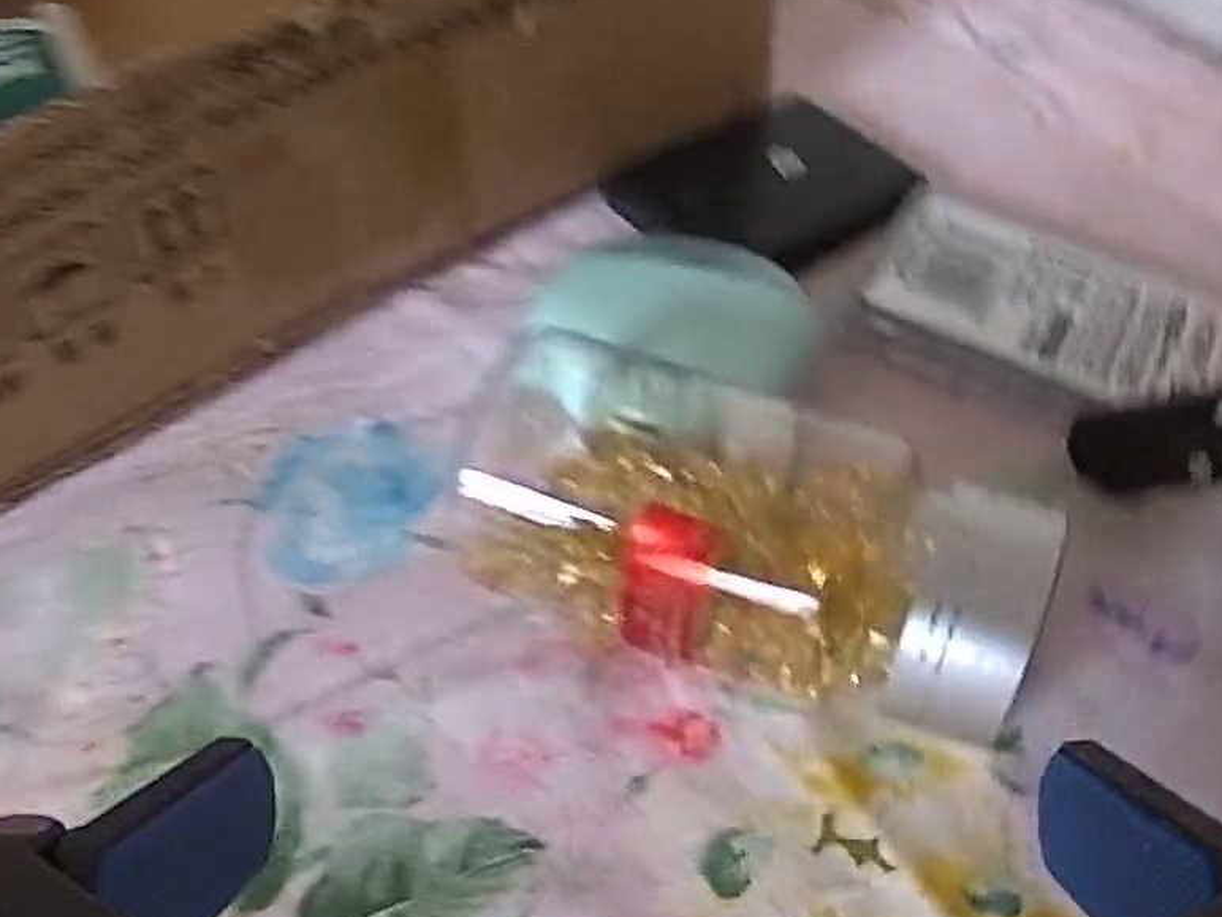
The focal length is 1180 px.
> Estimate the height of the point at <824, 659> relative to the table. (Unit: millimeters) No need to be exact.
23 mm.
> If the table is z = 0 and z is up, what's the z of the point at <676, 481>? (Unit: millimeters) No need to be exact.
37 mm.
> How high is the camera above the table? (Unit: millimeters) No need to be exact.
172 mm.
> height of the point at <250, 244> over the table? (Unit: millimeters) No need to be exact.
31 mm.
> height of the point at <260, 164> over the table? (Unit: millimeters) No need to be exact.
47 mm.
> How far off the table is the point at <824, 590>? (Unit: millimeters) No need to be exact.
33 mm.
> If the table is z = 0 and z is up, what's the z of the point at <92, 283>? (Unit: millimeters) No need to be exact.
40 mm.
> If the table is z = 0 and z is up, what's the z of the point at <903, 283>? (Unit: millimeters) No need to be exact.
0 mm.
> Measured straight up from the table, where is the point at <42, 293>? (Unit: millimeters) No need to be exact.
43 mm.
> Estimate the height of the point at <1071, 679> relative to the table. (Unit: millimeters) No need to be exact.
0 mm.
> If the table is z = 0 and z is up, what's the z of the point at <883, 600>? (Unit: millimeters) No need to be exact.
35 mm.
